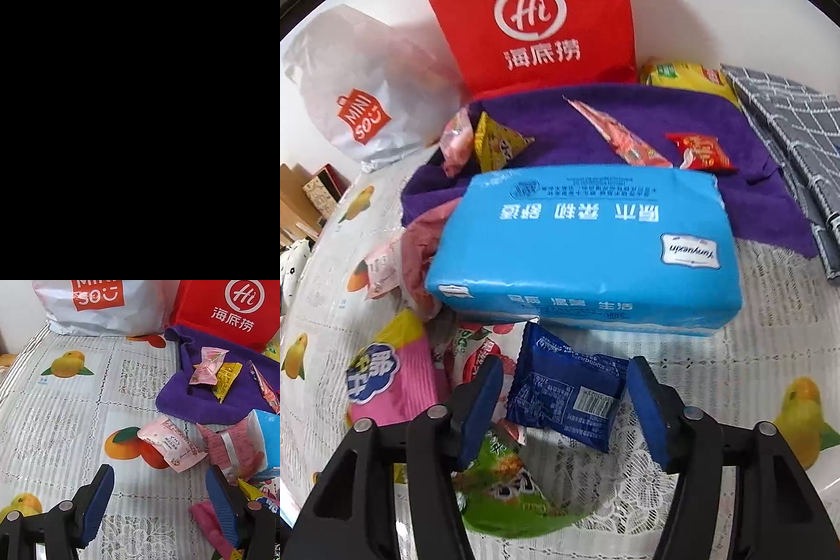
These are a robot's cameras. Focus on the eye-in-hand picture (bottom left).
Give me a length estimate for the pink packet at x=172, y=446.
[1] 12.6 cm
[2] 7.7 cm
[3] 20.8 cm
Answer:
[2] 7.7 cm
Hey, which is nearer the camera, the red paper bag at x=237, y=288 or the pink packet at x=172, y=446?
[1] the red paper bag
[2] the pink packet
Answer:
[2] the pink packet
